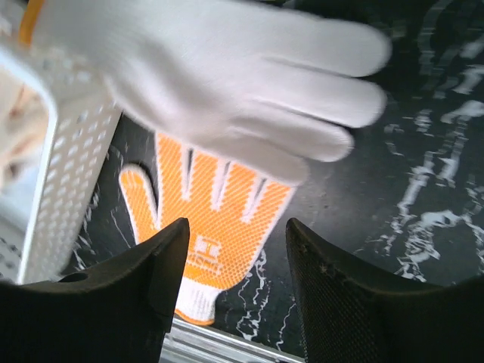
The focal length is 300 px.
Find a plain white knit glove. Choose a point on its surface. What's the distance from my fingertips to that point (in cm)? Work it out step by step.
Where the fingertips would meet: at (237, 223), depth ≈ 14.9 cm
Plain white knit glove: at (228, 68), depth ≈ 20.1 cm
Forward = object depth − fingertip depth = 20.1 − 14.9 = 5.2 cm
Right of the fingertips ≈ -0.7 cm
Down from the fingertips ≈ -9.9 cm
Distance = √(forward² + right² + down²) = √(5.2² + (-0.7)² + (-9.9)²) = 11.2 cm
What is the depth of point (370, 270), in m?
0.082
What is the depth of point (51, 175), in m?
0.198
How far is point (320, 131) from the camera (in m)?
0.206
